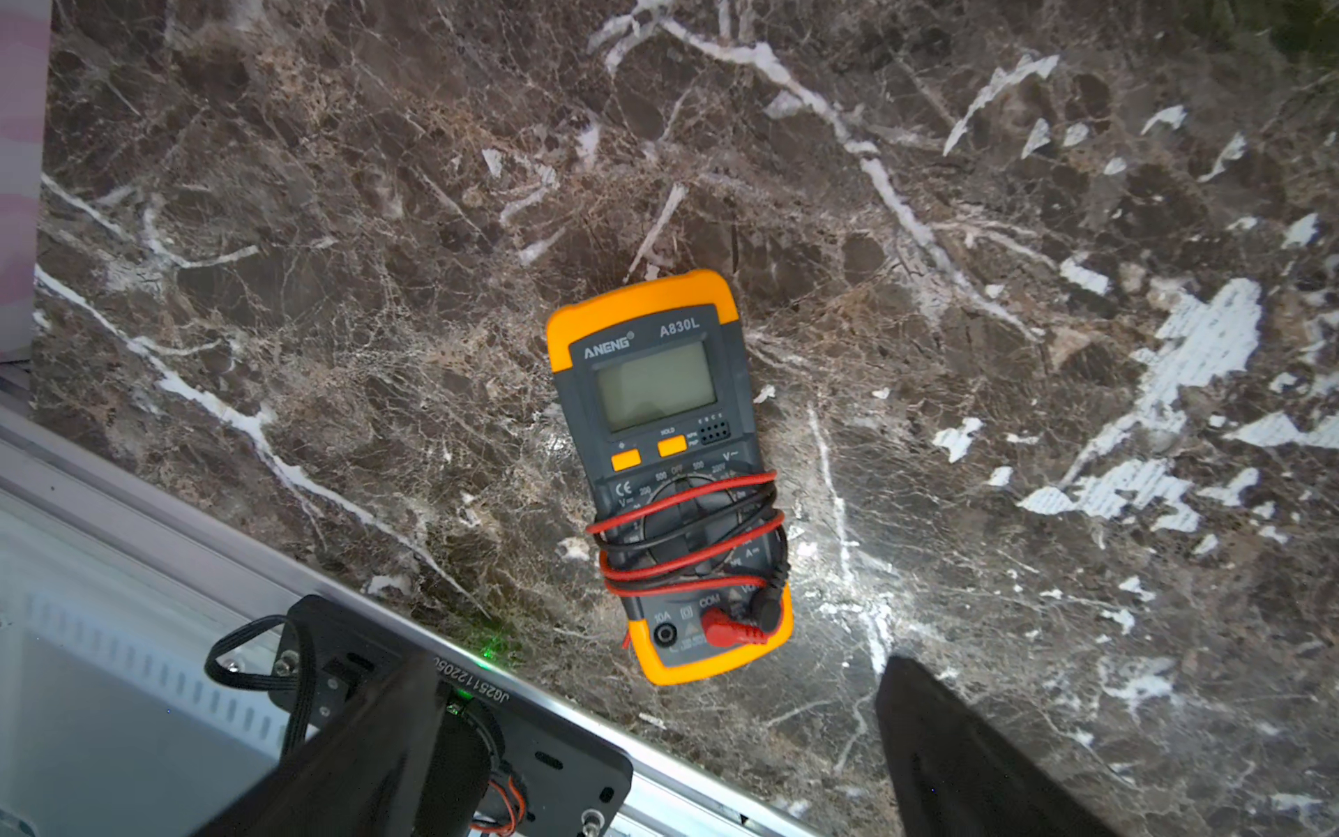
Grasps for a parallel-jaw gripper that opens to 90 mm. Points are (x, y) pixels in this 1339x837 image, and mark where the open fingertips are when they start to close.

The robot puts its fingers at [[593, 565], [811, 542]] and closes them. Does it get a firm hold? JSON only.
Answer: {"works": true}

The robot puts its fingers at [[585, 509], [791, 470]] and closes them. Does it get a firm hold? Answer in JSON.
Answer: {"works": true}

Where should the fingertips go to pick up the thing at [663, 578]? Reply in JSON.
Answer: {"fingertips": [[573, 495], [797, 458]]}

